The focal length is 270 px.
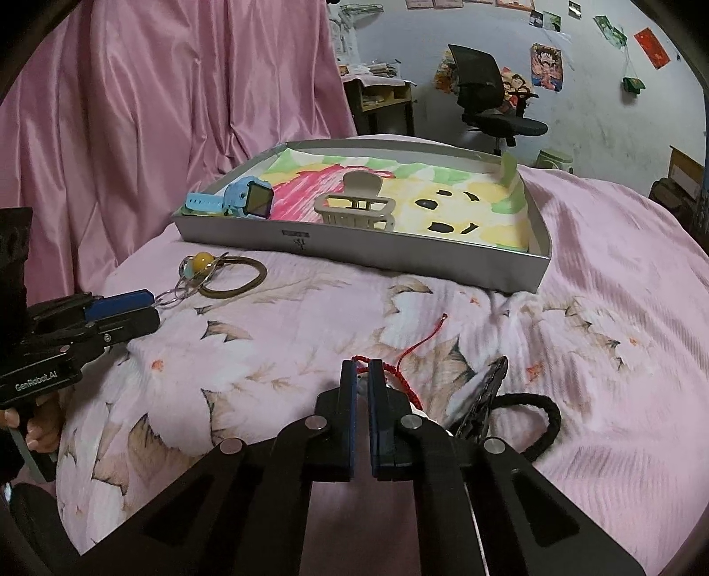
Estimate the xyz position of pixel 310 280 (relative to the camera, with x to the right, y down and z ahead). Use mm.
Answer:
(-30, -12, 178)

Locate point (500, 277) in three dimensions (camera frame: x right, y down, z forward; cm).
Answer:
(9.5, -1.4, 16.1)

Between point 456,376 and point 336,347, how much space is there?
67 millimetres

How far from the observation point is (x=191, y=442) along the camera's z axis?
93mm

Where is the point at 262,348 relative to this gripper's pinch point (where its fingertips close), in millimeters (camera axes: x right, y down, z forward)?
(-51, -10, 10)

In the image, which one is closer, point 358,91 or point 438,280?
point 438,280

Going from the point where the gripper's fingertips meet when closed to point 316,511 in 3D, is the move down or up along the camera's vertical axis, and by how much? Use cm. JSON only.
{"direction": "down", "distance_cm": 4.6}

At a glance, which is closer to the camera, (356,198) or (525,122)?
(356,198)

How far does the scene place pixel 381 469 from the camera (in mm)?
65

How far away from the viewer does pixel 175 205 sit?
15.98 inches

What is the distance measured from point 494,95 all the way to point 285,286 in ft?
6.21

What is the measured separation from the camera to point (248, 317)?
15.5 cm

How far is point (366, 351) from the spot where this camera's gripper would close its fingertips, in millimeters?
22

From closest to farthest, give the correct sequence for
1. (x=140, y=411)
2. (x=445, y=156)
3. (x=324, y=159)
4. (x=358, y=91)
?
(x=140, y=411) < (x=445, y=156) < (x=324, y=159) < (x=358, y=91)

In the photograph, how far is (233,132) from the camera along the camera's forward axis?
0.70 metres

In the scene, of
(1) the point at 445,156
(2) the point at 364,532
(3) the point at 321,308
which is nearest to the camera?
(2) the point at 364,532

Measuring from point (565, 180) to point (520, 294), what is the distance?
417mm

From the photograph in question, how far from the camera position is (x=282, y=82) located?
2.429 feet

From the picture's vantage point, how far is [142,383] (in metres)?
0.10

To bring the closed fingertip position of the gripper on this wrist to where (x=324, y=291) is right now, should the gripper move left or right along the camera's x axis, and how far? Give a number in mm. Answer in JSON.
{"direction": "left", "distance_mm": 21}

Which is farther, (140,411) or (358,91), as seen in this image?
(358,91)

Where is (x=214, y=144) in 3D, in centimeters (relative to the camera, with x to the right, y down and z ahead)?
(-46.2, -50.4, 69.3)

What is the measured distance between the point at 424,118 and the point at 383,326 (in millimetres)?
2114

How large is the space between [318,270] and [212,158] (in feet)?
2.59

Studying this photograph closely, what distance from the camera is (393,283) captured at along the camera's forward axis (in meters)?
0.18

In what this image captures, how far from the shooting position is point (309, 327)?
0.507 ft

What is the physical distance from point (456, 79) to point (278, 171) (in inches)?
75.05
